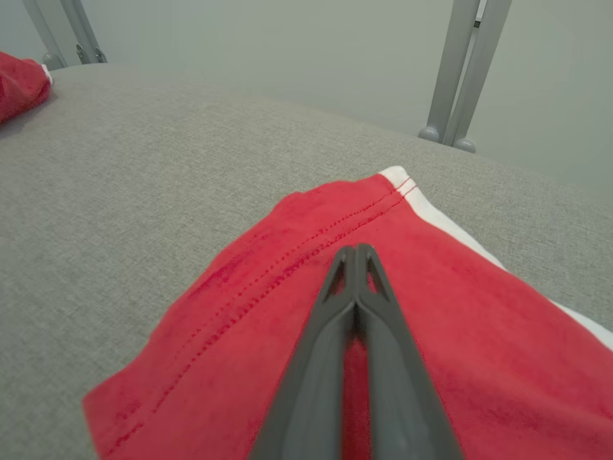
Prompt: For this image, determine the depth of the surface at [610, 292]. Use a full sentence.
Response: In camera coordinates, the surface at [610, 292] has a depth of 15.3 cm.

Prompt: What distance is the surface at [212, 387] from the camera at? Use a full sentence.
Response: The surface at [212, 387] appears at a camera distance of 9.0 cm.

Prompt: Tell me the distance between the surface at [212, 387] and the surface at [610, 292]. Use a full sentence.
Response: The actual distance between the surface at [212, 387] and the surface at [610, 292] is close to 20.5 cm.

